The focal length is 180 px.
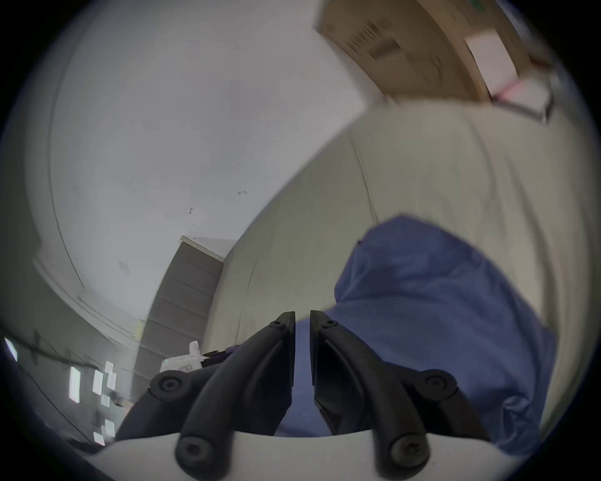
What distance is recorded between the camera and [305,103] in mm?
680

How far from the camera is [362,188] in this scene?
0.379 m

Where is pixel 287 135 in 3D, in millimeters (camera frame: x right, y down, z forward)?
(-65, -523, 780)

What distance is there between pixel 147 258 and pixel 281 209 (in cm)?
148.9

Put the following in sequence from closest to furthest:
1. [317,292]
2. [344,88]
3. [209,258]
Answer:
[317,292]
[344,88]
[209,258]

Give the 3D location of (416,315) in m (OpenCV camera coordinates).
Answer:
(0.133, 0.085, 0.164)

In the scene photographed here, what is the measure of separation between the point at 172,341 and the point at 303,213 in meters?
0.956

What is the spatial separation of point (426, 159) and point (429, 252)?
201 millimetres

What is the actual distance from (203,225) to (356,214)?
1.077 m

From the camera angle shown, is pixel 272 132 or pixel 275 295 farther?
pixel 272 132

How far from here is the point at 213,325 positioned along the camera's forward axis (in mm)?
810

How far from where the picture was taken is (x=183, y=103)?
1.959 ft

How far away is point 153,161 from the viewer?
0.762 m

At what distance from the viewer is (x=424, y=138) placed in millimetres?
282

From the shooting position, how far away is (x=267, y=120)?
724mm

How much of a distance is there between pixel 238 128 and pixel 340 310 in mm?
904

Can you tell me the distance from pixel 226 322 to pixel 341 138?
91.6 centimetres

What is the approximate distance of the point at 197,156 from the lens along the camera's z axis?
0.799 metres

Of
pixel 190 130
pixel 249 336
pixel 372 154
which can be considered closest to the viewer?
pixel 372 154

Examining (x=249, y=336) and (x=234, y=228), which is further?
(x=234, y=228)

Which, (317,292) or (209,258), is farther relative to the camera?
(209,258)

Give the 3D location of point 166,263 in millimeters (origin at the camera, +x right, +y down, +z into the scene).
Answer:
(-1227, 208, 1320)

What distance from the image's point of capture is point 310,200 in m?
0.575
